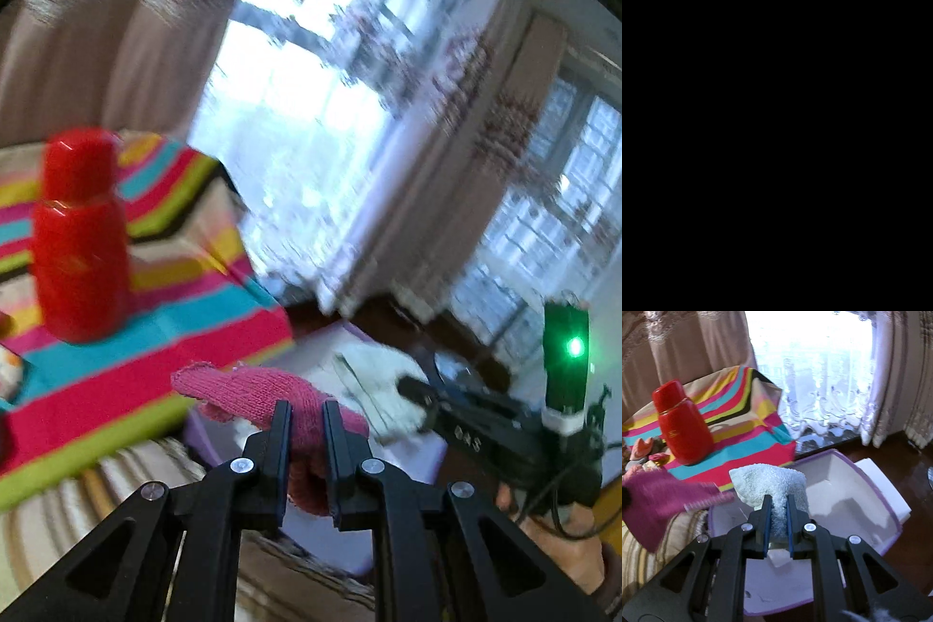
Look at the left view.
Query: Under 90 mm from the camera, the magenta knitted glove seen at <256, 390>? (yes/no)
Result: No
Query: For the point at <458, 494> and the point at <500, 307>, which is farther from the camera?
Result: The point at <500, 307>
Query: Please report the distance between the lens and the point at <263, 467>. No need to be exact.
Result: About 76 mm
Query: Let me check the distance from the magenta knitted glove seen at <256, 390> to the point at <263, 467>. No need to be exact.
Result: About 51 mm
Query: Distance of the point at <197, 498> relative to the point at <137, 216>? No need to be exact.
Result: About 586 mm
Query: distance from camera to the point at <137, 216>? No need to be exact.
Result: About 492 mm
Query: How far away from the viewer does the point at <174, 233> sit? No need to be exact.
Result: About 495 mm
